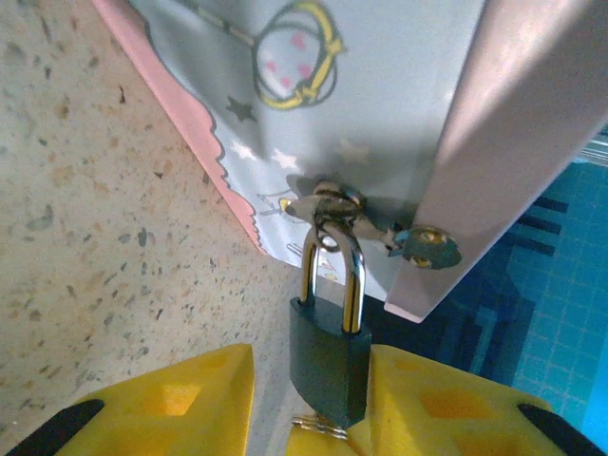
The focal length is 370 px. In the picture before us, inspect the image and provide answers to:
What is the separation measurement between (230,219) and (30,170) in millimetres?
74

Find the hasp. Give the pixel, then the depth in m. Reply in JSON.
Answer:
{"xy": [328, 203], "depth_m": 0.078}

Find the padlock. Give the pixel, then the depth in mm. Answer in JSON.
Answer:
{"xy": [328, 356], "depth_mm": 85}

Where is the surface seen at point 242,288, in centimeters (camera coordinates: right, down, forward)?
(-2.7, 2.7, 16.3)

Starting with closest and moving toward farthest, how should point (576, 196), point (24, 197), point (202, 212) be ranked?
1. point (24, 197)
2. point (202, 212)
3. point (576, 196)

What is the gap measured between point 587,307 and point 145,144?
774 millimetres

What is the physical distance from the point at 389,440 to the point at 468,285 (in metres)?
0.68

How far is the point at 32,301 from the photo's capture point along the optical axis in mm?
69

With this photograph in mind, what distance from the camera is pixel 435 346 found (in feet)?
2.17

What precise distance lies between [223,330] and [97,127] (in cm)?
10.9

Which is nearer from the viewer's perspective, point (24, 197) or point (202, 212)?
point (24, 197)

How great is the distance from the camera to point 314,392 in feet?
0.30

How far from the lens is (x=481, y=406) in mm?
64

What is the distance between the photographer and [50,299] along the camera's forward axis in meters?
0.07

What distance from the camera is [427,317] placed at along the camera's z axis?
26.60 inches

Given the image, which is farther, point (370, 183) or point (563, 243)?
point (563, 243)

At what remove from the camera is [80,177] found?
0.07 m

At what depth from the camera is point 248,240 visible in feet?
0.49

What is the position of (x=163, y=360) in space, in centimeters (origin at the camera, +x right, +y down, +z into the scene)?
(-4.6, 4.4, 12.1)
